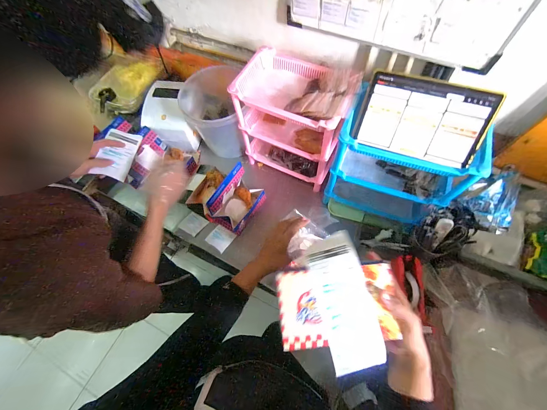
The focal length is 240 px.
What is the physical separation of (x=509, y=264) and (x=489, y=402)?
0.318 m

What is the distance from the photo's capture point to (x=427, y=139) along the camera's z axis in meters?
0.531

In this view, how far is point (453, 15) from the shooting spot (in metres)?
0.460

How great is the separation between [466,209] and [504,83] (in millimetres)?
305

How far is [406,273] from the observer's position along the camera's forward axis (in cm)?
63.3

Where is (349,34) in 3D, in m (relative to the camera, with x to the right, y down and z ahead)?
(0.187, -0.418, 0.582)

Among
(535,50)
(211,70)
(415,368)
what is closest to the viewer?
(415,368)

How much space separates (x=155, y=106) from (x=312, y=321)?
2.792 feet

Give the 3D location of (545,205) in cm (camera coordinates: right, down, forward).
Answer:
(70.3, 0.1, 61.4)

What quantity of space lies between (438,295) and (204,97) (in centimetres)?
99.1

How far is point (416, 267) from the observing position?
0.644 meters

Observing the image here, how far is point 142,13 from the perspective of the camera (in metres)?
0.220

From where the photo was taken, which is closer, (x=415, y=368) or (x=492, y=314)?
(x=415, y=368)

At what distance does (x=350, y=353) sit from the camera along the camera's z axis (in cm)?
35.7

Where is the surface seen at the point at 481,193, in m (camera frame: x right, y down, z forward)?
(0.526, -0.030, 0.600)

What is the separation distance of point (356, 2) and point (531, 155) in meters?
0.570

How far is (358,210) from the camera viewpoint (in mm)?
787

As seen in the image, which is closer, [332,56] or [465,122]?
[465,122]

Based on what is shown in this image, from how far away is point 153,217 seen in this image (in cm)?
53.9

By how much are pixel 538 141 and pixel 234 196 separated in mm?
837

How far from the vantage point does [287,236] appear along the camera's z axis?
53.8 centimetres

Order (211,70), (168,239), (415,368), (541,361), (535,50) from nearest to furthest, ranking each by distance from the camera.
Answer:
(415,368) → (535,50) → (541,361) → (211,70) → (168,239)

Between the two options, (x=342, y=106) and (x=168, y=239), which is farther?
(x=168, y=239)
